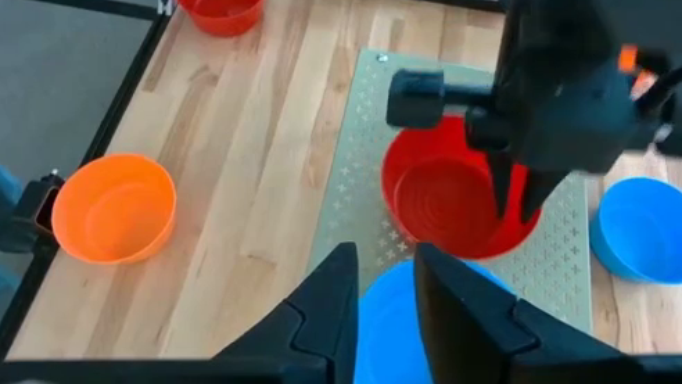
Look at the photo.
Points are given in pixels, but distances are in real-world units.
Can you measure the point at (313, 124) to the point at (168, 322)? roughly 275mm
What distance is there between the point at (222, 290) and the point at (555, 51)? Around 376mm, point to point.
The point at (168, 322) closer than the point at (555, 51)? Yes or no? no
Could you estimate how far the point at (222, 290) is from the camera? Close to 468mm.
So is the point at (101, 216) further from the camera than 240mm, would you say? Yes or no? yes
Please tell me the depth of the point at (70, 221) as seen from the camera. Roughly 462mm from the viewpoint.
